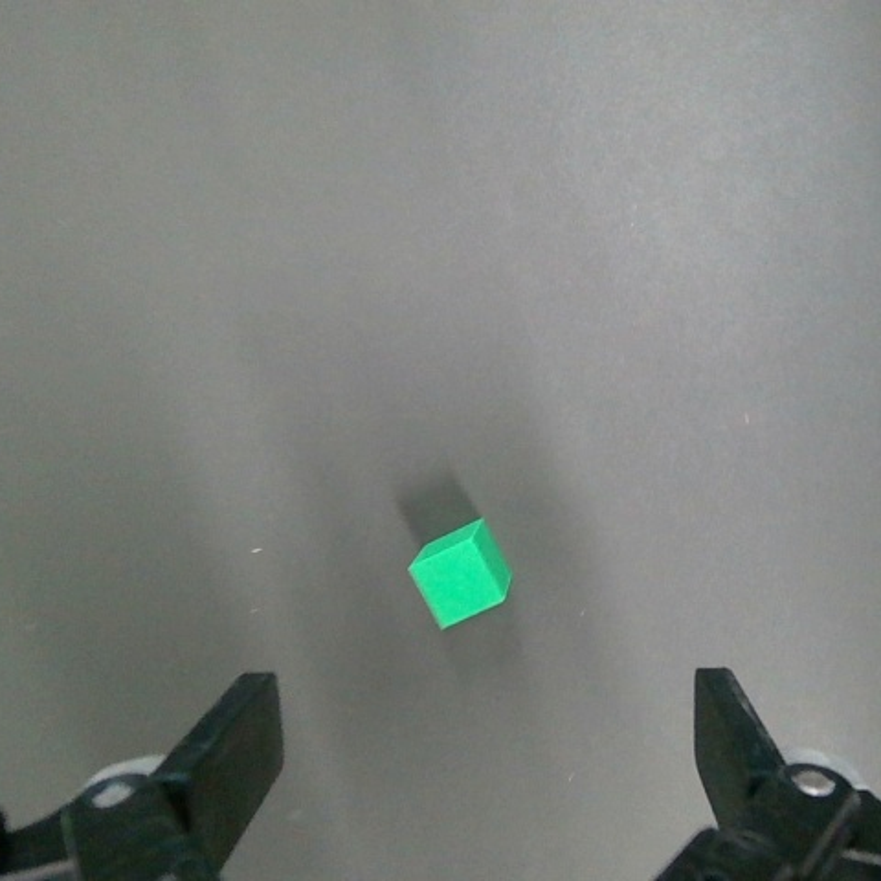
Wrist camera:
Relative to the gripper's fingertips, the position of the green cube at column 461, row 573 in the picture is higher.
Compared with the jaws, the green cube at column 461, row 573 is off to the left.
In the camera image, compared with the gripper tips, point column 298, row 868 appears lower.
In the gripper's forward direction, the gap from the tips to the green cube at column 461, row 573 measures 17.4 cm.
